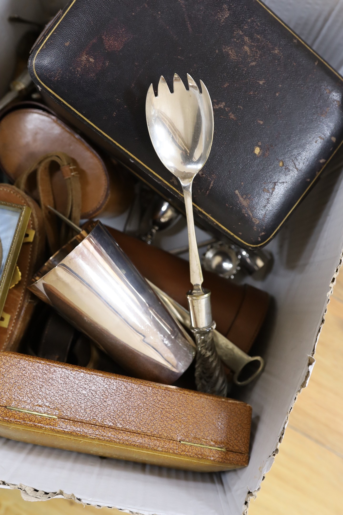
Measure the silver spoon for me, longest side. approx. 255 mm
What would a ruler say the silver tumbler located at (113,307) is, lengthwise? approx. 139 mm
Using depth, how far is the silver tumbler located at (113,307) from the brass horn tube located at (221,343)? approx. 110 mm
